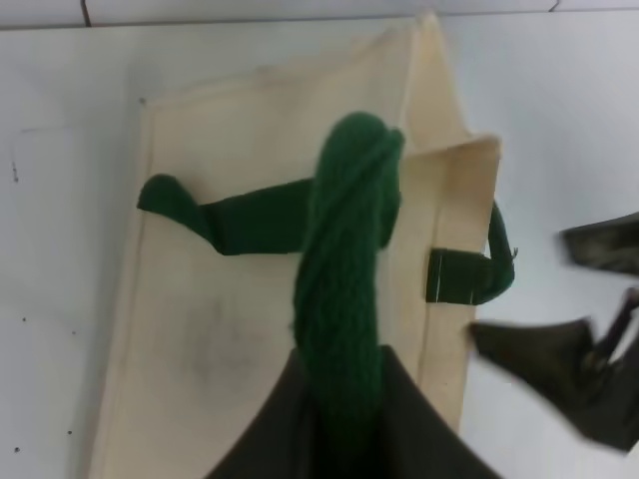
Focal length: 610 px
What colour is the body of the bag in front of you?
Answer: Beige or light tan
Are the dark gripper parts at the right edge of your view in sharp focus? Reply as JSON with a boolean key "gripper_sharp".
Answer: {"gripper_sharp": false}
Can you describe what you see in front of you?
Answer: A flat bag lies on a pale surface, with strips of fabric-like material across it and rising over it towards the camera. Blurry gripper parts reach in from the right edge. A thin dark line runs along the surface near the top of the view.
Could you tell me how far apart the bag @ column 231, row 330 and the surface at column 504, row 133 really are?
Answer: Roughly 29.1 cm in a straight line.
I need to know which of the bag @ column 231, row 330 and the surface at column 504, row 133 is farther from the camera.
Answer: It would be the surface at column 504, row 133.
